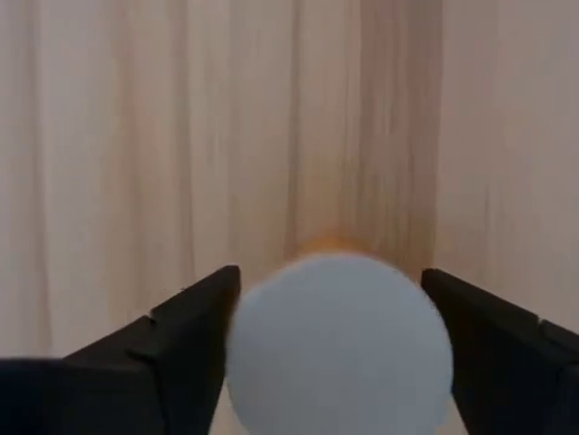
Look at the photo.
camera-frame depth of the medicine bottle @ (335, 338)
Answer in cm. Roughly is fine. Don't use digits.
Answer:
seven centimetres
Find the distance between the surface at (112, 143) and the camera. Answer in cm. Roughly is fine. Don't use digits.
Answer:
fourteen centimetres
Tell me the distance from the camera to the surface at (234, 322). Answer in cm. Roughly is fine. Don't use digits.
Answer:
seven centimetres
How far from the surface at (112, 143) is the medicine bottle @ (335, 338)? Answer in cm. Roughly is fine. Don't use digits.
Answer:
eleven centimetres
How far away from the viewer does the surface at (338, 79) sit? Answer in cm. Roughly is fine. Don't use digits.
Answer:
thirteen centimetres
